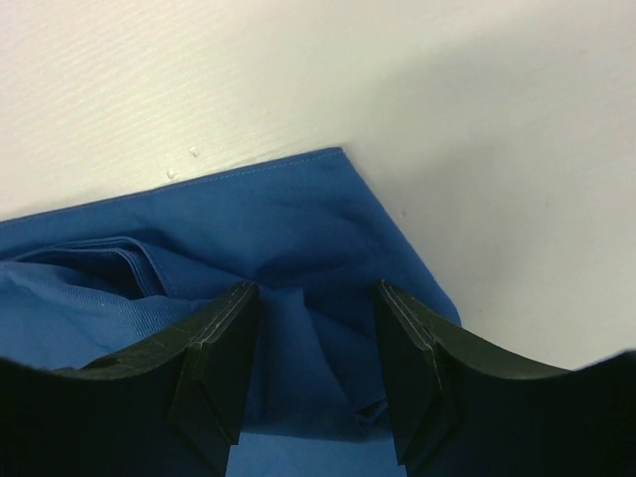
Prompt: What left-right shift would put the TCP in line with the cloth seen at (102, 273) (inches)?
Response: Approximately 3.3 inches to the left.

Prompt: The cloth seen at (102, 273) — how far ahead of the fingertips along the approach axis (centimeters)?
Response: Looks like 0.8 centimeters.

